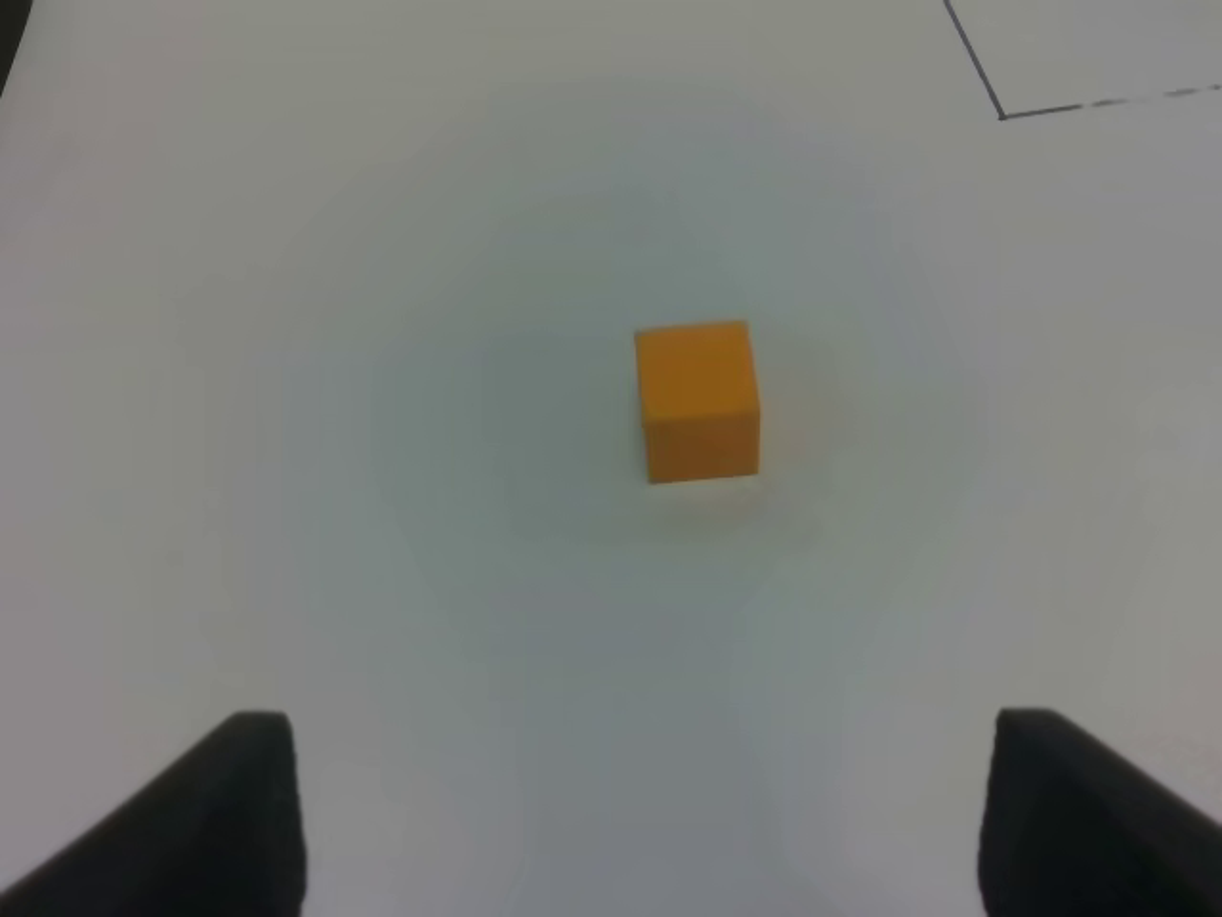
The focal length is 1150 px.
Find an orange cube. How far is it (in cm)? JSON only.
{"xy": [697, 400], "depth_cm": 38.3}
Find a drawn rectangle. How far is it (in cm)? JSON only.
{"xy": [1003, 106], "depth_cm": 51.4}
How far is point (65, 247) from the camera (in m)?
0.493
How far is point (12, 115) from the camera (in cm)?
53.7
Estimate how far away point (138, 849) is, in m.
0.091
